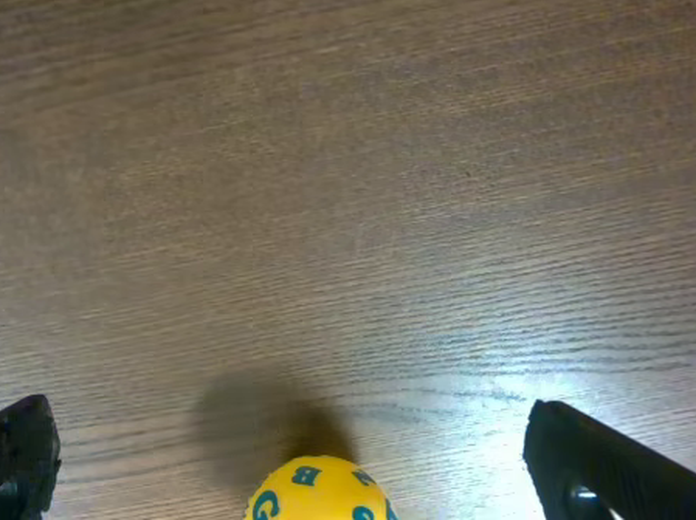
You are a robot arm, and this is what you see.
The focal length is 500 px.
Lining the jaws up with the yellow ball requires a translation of 8 mm right and 97 mm down.
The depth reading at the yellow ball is 193 mm.
